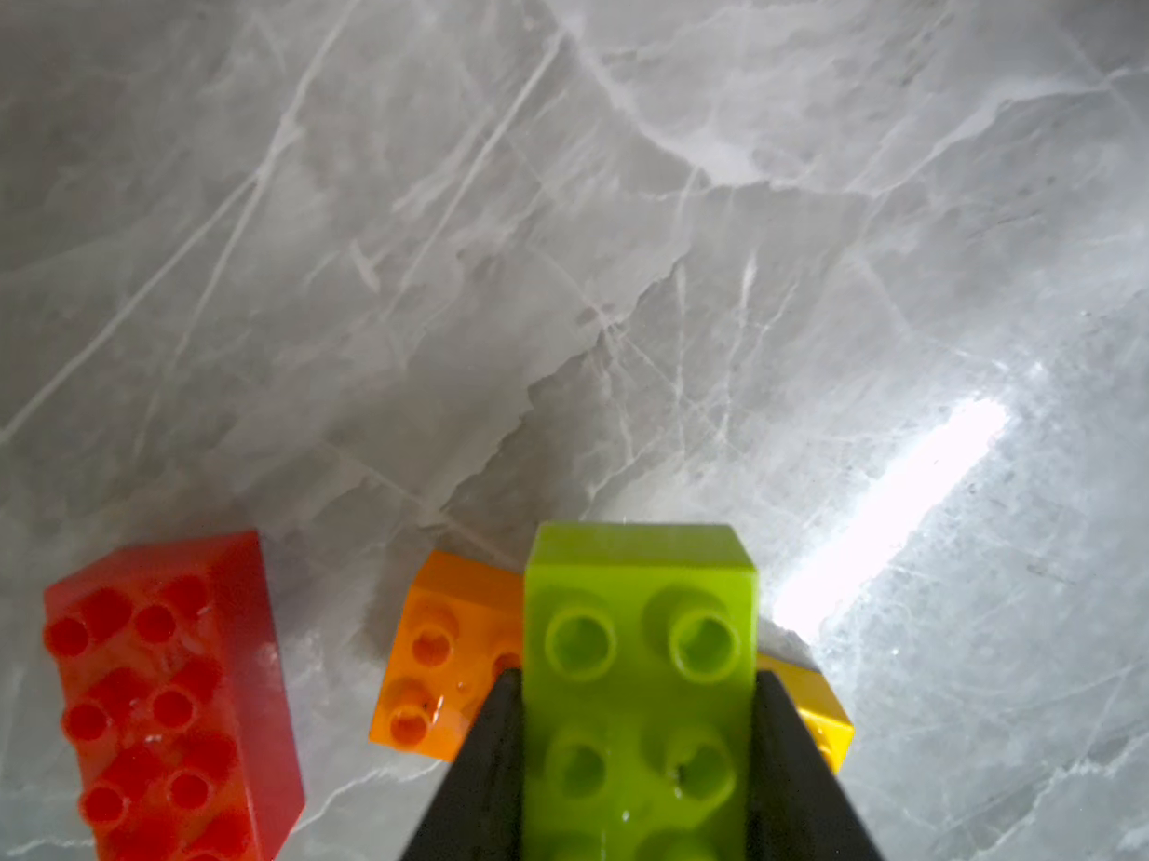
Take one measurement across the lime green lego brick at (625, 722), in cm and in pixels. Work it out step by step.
Actual size ≈ 3.0 cm
Opposite edges: (525, 721), (750, 724)
Size in pixels = √((750 − 525)² + (724 − 721)²) = 225 px
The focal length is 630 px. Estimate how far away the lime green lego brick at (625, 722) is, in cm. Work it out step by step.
Distance from the camera = focal length × actual size / size in pixels = 630 × 3.0 / 225 = 8.4 cm
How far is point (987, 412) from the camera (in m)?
0.15
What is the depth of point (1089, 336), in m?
0.15
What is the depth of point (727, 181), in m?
0.14
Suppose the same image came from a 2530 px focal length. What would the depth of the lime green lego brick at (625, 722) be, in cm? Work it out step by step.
Distance from the camera = focal length × actual size / size in pixels = 2530 × 3.0 / 225 = 33.7 cm
